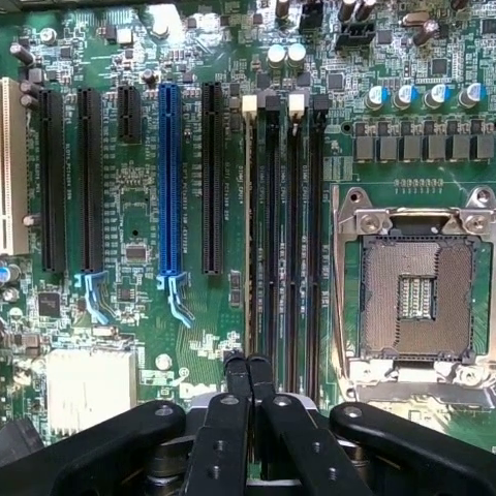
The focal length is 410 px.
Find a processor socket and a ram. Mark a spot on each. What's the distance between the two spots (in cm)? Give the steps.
Processor socket: pixel (416, 300), depth ≈ 19.0 cm
Ram: pixel (249, 227), depth ≈ 19.5 cm
Offset across the image ≈ 8.5 cm
Depth offset = 19.5 - 19.0 = 0.5 cm
Straight-line distance = sqrt(offset across the image^2 + depth offset^2) = sqrt(8.5^2 + 0.5^2) = 8.5 cm
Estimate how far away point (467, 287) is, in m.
0.186
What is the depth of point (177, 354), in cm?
20.6
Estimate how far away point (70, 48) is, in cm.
20.3
